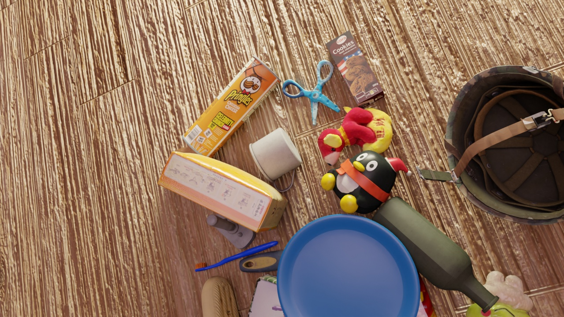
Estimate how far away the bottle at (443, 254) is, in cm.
62.9
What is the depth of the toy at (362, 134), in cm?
72.6
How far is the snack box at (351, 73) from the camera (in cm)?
76.1
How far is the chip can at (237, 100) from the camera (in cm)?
81.0
